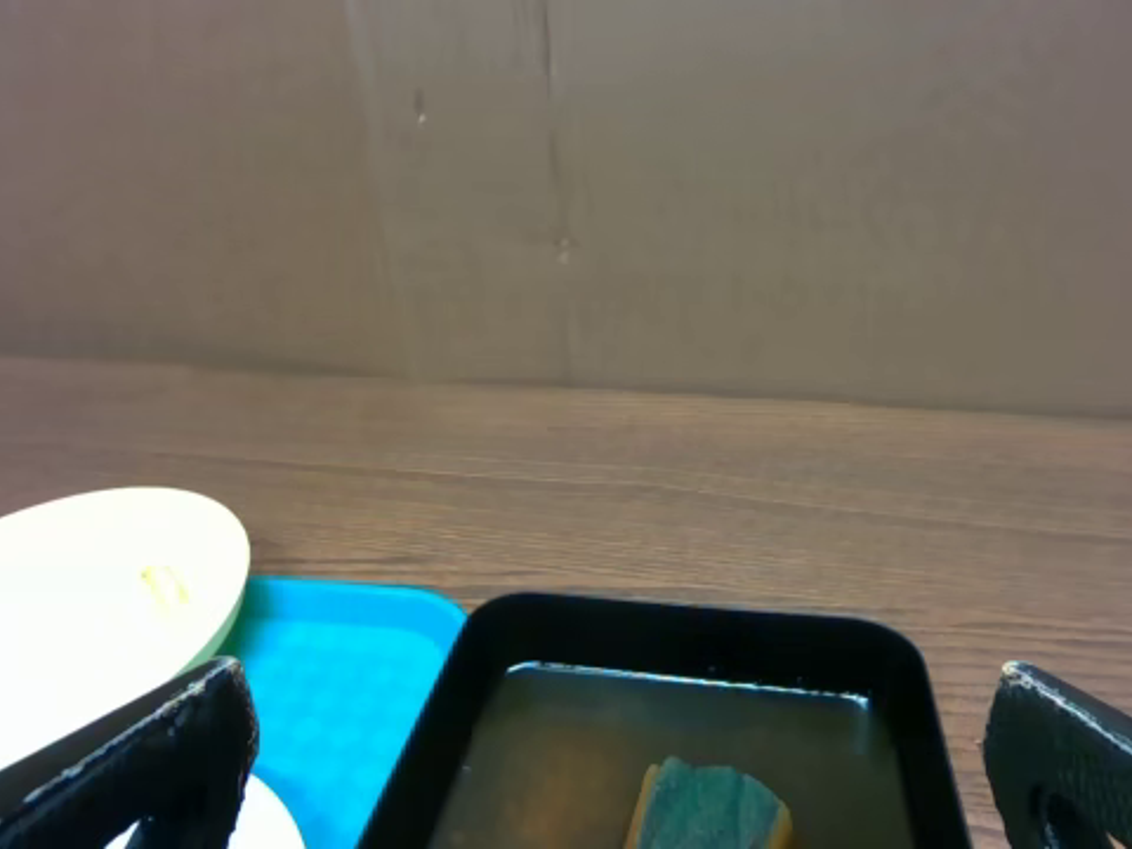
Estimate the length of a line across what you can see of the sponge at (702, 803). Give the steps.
Physical size: about 5.0 cm
Endpoints: (640, 803), (781, 803)
Apparent size = 781 - 640 = 141 px
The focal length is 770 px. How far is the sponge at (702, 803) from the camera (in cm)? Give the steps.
Depth = focal length * physical size / apparent size = 770 * 5.0 / 141 = 27.3 cm
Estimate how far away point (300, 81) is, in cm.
57.2
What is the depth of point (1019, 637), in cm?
35.8
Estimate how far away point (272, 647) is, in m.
0.367
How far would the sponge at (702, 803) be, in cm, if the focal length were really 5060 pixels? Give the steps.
Depth = focal length * physical size / apparent size = 5060 * 5.0 / 141 = 179.4 cm
